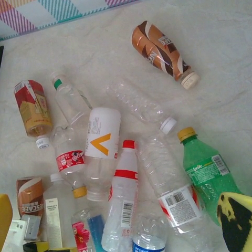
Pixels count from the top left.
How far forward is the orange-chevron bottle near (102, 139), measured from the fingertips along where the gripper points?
approx. 28.0 centimeters
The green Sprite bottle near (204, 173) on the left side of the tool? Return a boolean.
false
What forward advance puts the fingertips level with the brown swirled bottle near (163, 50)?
approx. 34.9 centimeters
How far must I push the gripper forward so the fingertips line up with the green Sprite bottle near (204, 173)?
approx. 18.3 centimeters
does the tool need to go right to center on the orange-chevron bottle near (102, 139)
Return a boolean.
false
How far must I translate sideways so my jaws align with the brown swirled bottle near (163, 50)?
9.7 centimeters to the right
